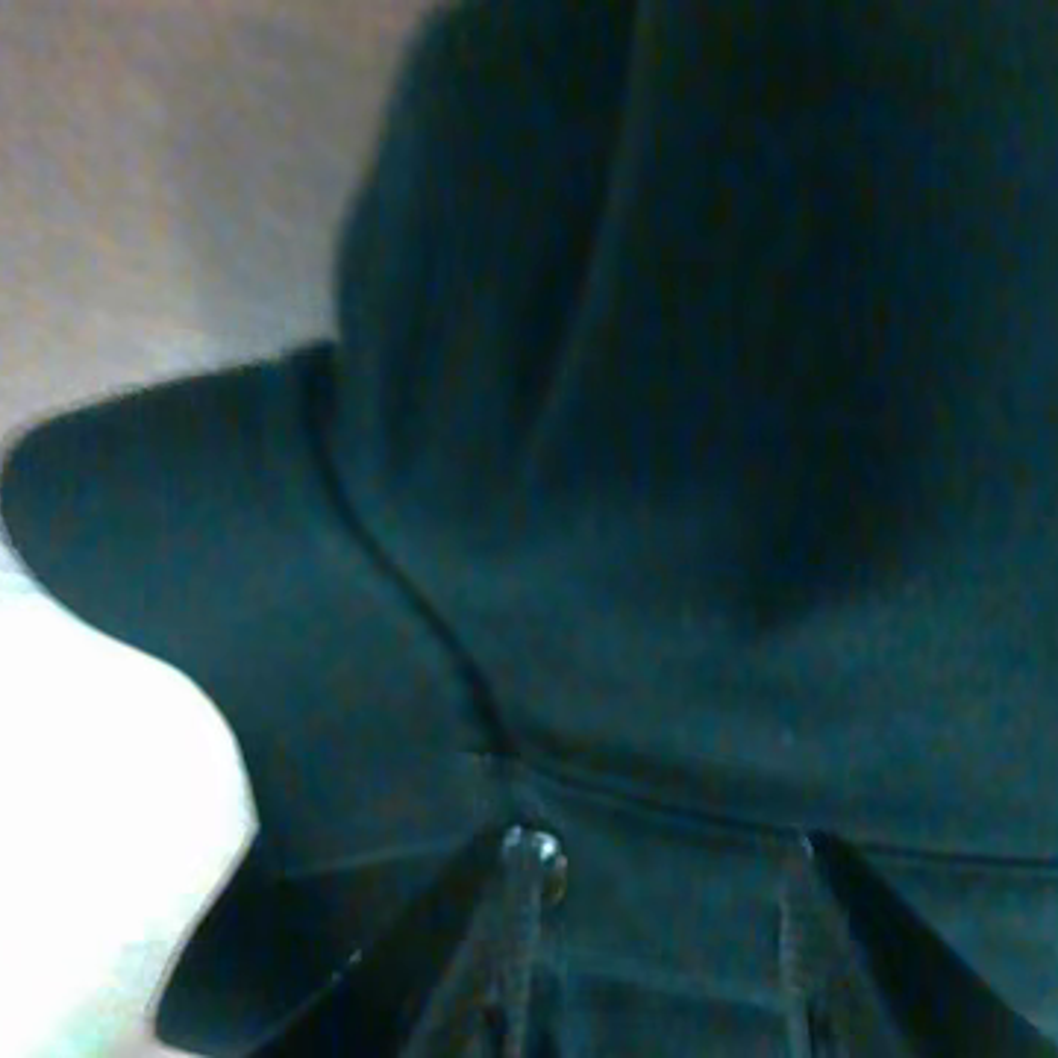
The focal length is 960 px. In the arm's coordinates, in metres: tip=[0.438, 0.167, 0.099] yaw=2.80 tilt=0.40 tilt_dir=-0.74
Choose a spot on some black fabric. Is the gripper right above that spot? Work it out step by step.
Black fabric: at (598, 559)
Spot straight below the gripper: (817, 617)
Offset right in the image ≈ -0.041 m
Offset up in the image ≈ 0.006 m
Image right, in the arm's axes = (cos(yaw), sin(yaw)) = (cos(2.80), sin(2.80)) = (-0.942, 0.335)
Image up, in the arm's axes = (-sin(yaw), cos(yaw)) = (-0.335, -0.942)
Move = offset right × image right + offset up × image up = -0.041 × (-0.942, 0.335) + 0.006 × (-0.335, -0.942) = (0.037, -0.019) m
New position = tip + move = (0.438, 0.167) + (0.037, -0.019) = (0.475, 0.148) m
Length of the move = √(0.037² + (-0.019)²) = 0.042 m
Lined up (within 0.02 m)? 0.042 ≥ 0.02, so no
